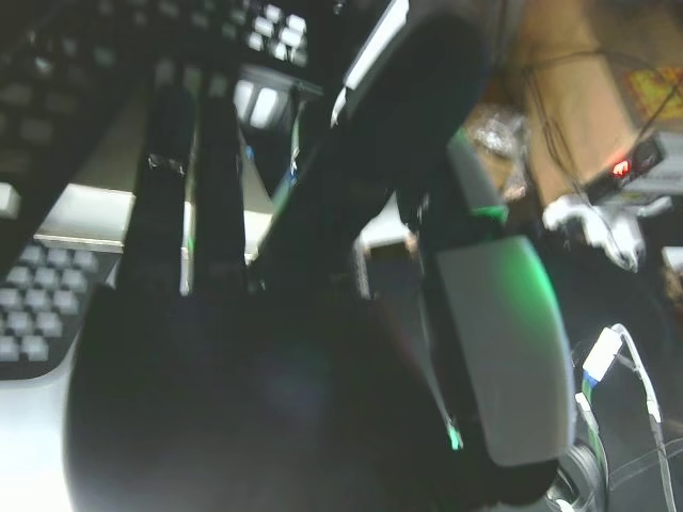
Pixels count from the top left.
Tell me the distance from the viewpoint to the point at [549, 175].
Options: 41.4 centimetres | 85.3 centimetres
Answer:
85.3 centimetres
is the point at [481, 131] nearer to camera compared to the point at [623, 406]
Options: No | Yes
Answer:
No
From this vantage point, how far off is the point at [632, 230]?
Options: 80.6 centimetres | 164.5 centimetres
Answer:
80.6 centimetres
